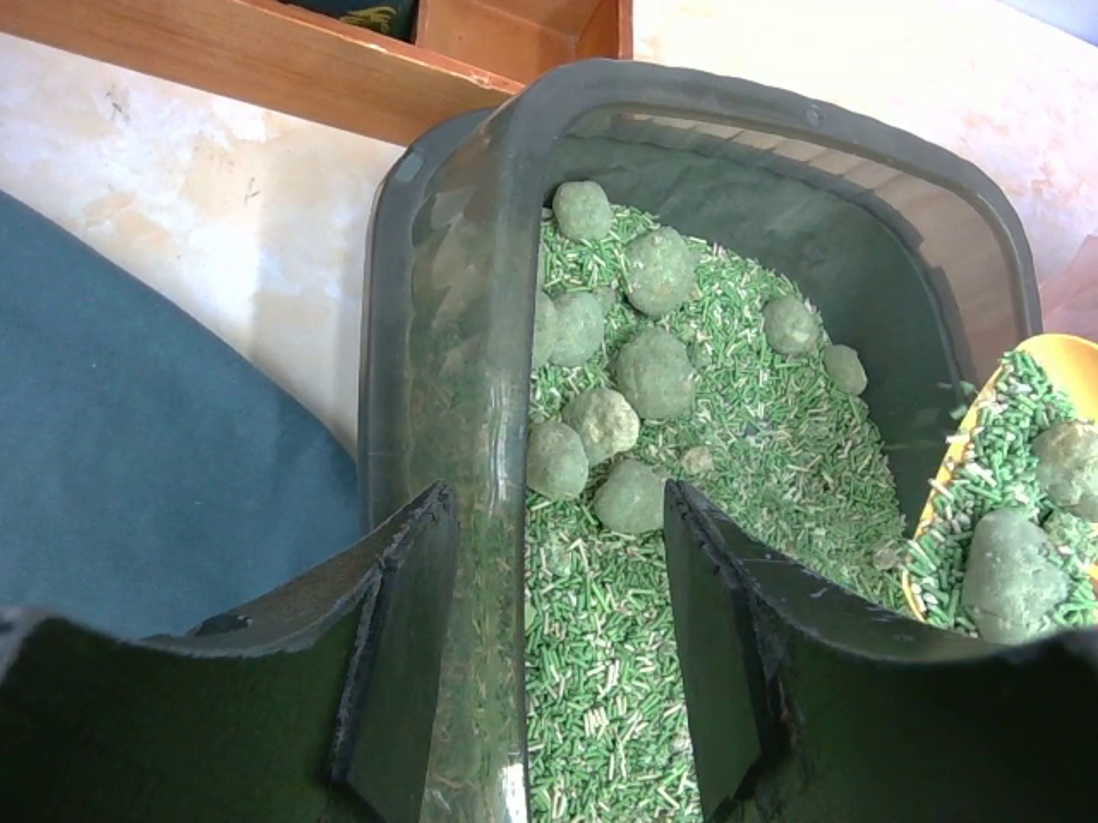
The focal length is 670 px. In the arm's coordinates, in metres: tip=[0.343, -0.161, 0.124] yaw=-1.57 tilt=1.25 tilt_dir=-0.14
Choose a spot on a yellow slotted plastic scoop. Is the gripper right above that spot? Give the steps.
Yellow slotted plastic scoop: at (1069, 359)
Where the gripper would land: (446, 558)
Gap right in the picture ~ 0.137 m
Gap up in the picture ~ 0.045 m
Picture right, in the arm's axes = (cos(yaw), sin(yaw)) = (cos(-1.57), sin(-1.57)) = (0.001, -1.000)
Picture up, in the arm's axes = (-sin(yaw), cos(yaw)) = (1.000, 0.001)
Move = gap right * picture right + gap up * picture up = 0.137 * (0.001, -1.000) + 0.045 * (1.000, 0.001) = (0.045, -0.137) m
Goal = tip + move = (0.343, -0.161) + (0.045, -0.137) = (0.388, -0.298) m
Length of the move = sqrt(0.045**2 + (-0.137)**2) = 0.144 m
Lined up (within 0.02 m)? 0.144 >= 0.02, so no
